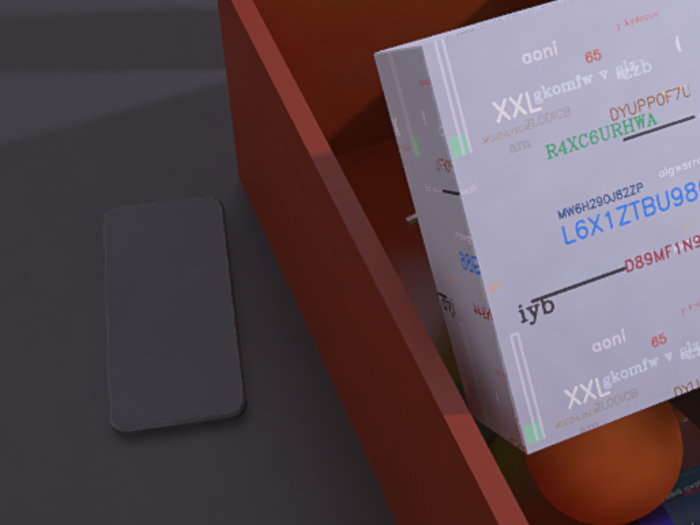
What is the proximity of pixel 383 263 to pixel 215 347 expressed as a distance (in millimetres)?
194

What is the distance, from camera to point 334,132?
71.4cm

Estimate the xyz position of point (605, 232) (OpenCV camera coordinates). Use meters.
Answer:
(0.098, -0.012, 0.439)

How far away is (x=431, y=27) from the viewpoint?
2.210ft

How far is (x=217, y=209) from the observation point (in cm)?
70.1

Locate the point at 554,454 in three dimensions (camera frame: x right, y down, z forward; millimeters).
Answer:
(92, 86, 511)

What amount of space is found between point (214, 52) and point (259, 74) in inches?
9.39

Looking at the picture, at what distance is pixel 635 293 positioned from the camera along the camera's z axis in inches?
17.54

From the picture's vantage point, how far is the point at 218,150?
0.74m

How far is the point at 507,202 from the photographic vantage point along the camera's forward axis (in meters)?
0.43

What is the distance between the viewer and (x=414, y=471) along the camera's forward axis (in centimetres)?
51.4

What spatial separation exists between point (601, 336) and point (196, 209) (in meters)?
0.33

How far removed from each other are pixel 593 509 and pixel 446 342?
165mm

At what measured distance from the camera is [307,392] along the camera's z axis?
2.089ft

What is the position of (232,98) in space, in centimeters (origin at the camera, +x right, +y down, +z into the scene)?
(-6.8, -9.4, 66.0)

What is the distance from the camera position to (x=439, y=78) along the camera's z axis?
413 mm

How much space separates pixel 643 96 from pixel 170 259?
33.3cm
